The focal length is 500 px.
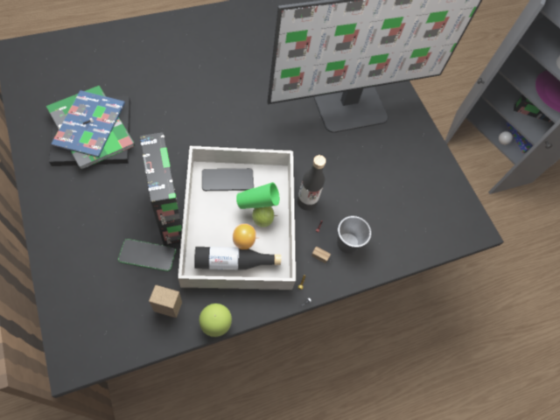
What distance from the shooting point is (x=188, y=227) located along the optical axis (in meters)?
1.42

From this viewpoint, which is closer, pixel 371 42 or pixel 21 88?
pixel 371 42

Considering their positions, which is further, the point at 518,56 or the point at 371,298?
the point at 518,56

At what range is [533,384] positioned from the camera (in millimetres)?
2071

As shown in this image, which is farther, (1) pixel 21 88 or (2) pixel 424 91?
(2) pixel 424 91

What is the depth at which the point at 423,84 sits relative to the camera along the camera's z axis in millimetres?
2751

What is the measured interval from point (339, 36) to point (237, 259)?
65.4 cm

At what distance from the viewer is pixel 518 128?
2.43m

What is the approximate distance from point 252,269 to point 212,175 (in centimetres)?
31.6

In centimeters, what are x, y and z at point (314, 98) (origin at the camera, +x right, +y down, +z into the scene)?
(11.4, -37.0, 166.1)

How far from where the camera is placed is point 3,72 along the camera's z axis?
1596 millimetres

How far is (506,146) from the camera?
102.33 inches

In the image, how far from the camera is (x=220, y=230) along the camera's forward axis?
4.661ft

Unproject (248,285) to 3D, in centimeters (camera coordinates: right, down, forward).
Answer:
(-8.5, 20.2, 133.2)

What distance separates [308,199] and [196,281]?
15.18 inches

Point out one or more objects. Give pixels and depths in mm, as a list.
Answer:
- box (161, 187): 1167 mm
- monitor (360, 52): 1423 mm
- cup (353, 234): 1449 mm
- bottle (311, 185): 1350 mm

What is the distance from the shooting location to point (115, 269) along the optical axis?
134.5cm

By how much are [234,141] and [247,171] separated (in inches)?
4.76
